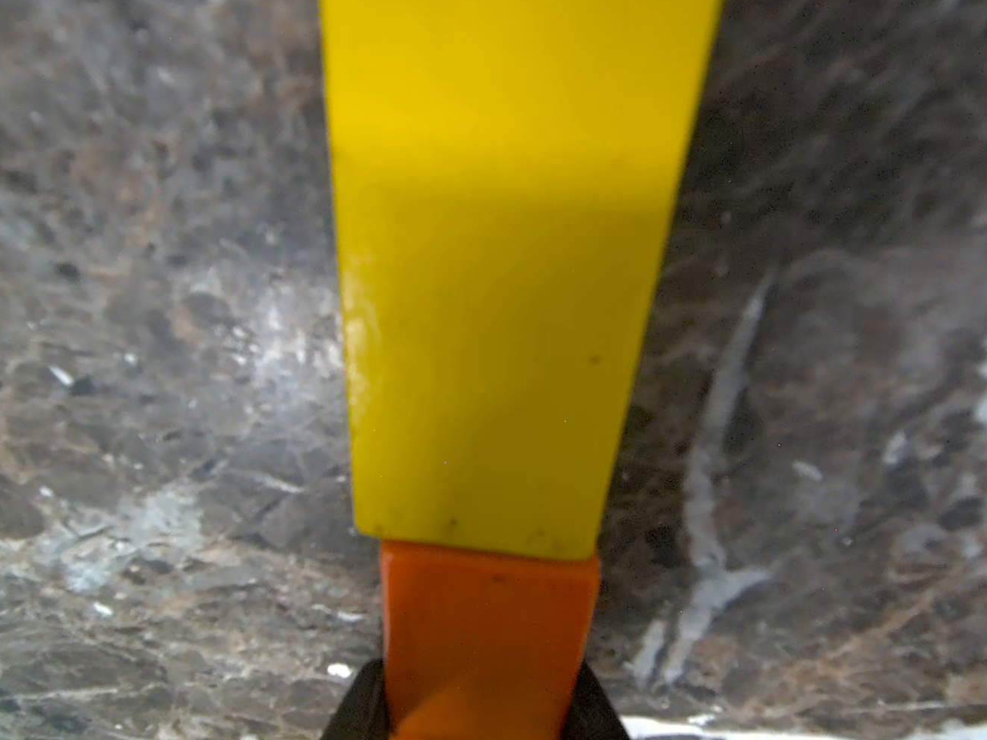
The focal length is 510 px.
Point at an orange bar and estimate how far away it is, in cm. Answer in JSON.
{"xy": [486, 617], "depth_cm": 6.8}
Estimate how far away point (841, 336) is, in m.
0.061
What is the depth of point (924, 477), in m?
0.068
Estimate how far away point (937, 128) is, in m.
0.050
